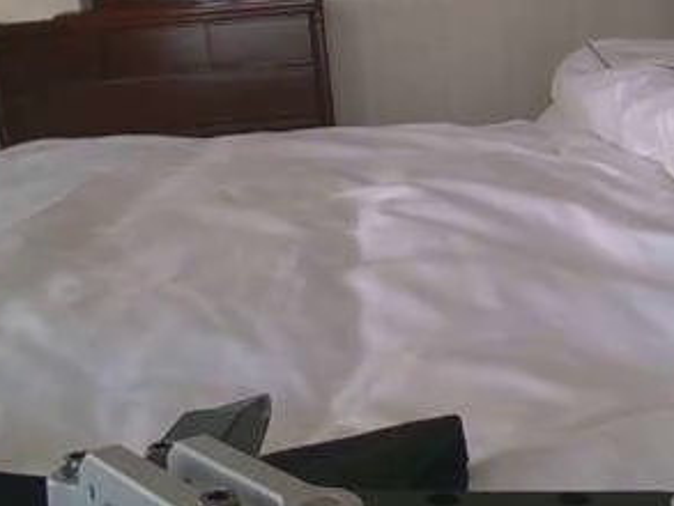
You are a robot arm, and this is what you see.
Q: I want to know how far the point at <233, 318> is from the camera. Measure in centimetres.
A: 69.3 centimetres
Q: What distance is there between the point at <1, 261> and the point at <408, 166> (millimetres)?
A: 516 millimetres
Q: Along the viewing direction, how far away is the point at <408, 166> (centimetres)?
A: 118.7 centimetres
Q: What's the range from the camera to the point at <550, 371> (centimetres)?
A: 55.1 centimetres
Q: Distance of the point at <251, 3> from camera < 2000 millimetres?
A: no
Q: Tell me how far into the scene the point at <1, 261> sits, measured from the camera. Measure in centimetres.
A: 90.5 centimetres
